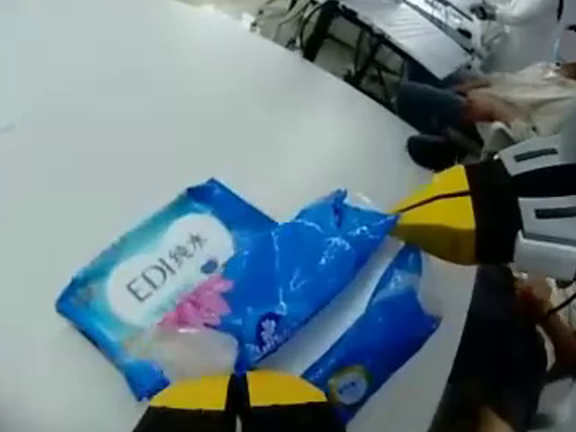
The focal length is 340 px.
Query: How far is the white desk at (37,112) away from the blue soft tissue pack at (284,287)? Roughly is fine.
Result: 15 inches.
Query: Estimate depth: the blue soft tissue pack at (284,287). Roughly is fine.
Result: 5 inches.
Query: Estimate how far from the lens the white desk at (37,112) is. Roughly is fine.
Result: 13 inches.
Query: Farther one, pixel (407,381) or pixel (448,93)?
Result: Pixel (448,93).
Query: Compute the depth difference, pixel (292,136) minus pixel (199,208). Roughly is fine.
Result: 6 inches.
Query: Answer this for the image: pixel (223,338) closer to the camera than pixel (250,215)? Return a boolean.
Result: True
